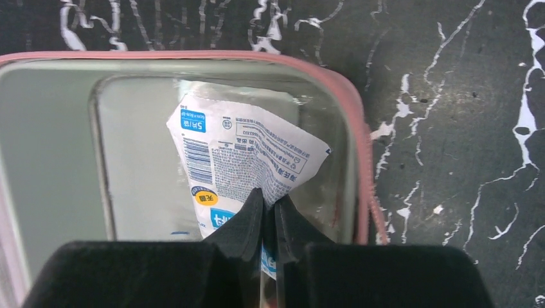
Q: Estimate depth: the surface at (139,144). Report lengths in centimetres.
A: around 22.9 cm
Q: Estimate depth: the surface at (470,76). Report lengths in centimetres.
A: around 16.2 cm
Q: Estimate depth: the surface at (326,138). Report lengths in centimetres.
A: around 18.9 cm
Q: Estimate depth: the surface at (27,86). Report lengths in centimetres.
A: around 17.1 cm
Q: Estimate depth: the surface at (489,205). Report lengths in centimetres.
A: around 17.5 cm
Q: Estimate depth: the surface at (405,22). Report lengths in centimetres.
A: around 16.4 cm
